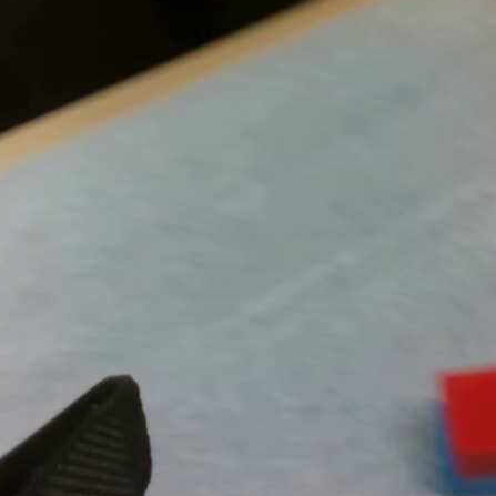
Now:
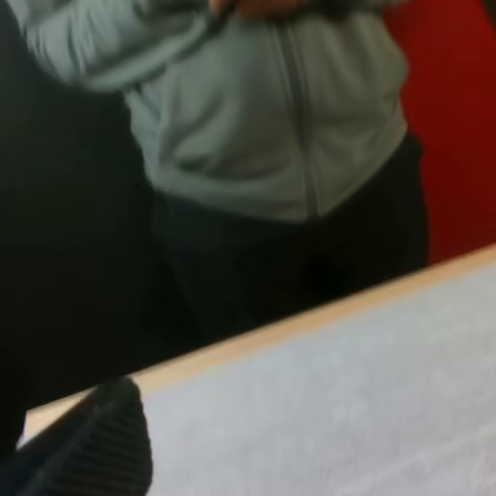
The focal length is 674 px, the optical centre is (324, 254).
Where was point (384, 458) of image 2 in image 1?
[289, 262]
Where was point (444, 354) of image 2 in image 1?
[353, 115]
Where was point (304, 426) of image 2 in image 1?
[178, 226]
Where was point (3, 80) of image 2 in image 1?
out of view
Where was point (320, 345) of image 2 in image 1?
[186, 111]
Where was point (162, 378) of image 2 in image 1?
out of view
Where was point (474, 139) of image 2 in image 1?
out of view
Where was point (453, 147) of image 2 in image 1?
out of view
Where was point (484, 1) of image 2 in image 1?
out of view
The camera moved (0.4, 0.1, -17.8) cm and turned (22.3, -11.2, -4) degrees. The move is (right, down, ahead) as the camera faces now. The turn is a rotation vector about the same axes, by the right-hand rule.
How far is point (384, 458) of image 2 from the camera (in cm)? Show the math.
Match in image 1: (289, 262)
Lens distortion: small
With the camera's turn undone = (289, 262) rotated by (-22.3, 11.2, 4) degrees = (415, 544)
Parallax in y = 544 - 458 = 86 px
Pixels from centre = 544 - 254 = 290 px
Depth = (focal length * move down - pixels from centre * move ahead) / parallax = (674 * 0.1 - 290 * (-17.8)) / 86 = (67.4 - (-5162)) / 86 = 5229.4 / 86 = 60.8 cm
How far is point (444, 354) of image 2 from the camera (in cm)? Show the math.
Match in image 1: (353, 115)
Lens distortion: small
With the camera's turn undone = (353, 115) rotated by (-22.3, 11.2, 4) degrees = (490, 388)
Parallax in x = 490 - 444 = 46 px
Pixels from centre = 490 - 324 = 166 px
Depth = (focal length * move right - pixels from centre * move ahead) / parallax = (674 * 0.4 - 166 * (-17.8)) / 46 = (269.6 - (-2954.8)) / 46 = 3224.4 / 46 = 70.1 cm
